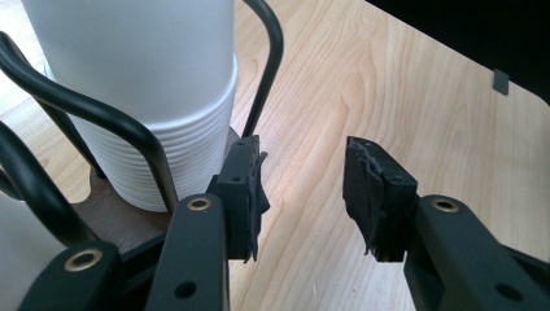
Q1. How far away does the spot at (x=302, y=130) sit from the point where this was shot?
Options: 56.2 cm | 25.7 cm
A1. 25.7 cm

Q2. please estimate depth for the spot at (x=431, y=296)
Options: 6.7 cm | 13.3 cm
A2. 6.7 cm

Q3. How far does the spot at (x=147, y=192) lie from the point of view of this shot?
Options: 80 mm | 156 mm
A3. 156 mm

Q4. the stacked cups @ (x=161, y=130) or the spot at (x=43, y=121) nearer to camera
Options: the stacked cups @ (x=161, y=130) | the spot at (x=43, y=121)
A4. the stacked cups @ (x=161, y=130)

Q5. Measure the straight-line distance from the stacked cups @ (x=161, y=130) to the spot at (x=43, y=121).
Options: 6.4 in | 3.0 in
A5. 6.4 in

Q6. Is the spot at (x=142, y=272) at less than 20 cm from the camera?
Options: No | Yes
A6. Yes

